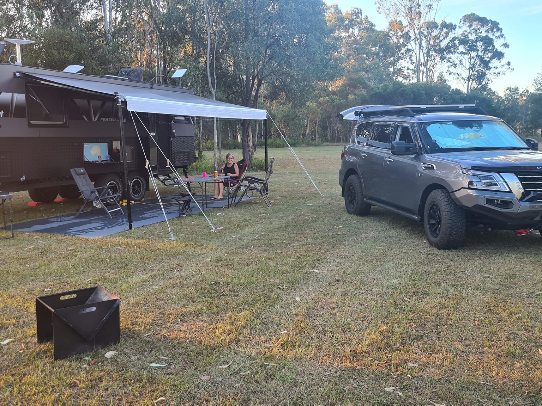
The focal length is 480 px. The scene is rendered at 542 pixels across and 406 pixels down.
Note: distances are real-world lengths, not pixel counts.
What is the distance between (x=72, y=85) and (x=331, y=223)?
16.1 feet

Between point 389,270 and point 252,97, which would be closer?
point 389,270

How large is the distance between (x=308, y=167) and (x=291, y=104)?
9.27ft

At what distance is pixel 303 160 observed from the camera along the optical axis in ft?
81.2

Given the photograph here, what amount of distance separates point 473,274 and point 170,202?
7.23 meters

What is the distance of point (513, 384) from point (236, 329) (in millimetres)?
1896

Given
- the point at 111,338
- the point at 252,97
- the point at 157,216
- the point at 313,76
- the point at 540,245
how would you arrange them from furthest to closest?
the point at 252,97 > the point at 313,76 > the point at 157,216 > the point at 540,245 > the point at 111,338

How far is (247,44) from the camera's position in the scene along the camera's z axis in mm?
16933

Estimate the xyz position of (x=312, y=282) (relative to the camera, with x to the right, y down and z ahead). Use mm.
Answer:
(425, 818, 4959)

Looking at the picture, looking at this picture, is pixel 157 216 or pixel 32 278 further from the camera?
pixel 157 216

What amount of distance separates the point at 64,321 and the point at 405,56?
52.7m

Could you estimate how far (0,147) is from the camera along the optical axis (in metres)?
7.87

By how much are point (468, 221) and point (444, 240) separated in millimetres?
396

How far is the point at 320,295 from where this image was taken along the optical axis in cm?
455

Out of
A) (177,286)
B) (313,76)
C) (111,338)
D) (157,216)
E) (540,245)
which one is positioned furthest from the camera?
(313,76)

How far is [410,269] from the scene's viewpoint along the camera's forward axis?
541cm

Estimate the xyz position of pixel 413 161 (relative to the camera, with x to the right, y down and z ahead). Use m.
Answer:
(2.01, -0.59, 6.89)

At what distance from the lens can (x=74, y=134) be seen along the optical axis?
9406mm

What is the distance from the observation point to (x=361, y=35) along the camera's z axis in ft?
171

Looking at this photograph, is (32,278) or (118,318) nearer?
(118,318)

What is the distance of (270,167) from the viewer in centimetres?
1053

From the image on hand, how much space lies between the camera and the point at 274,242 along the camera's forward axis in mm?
6759

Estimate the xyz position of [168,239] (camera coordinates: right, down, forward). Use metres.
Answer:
(-1.51, 0.54, 6.96)
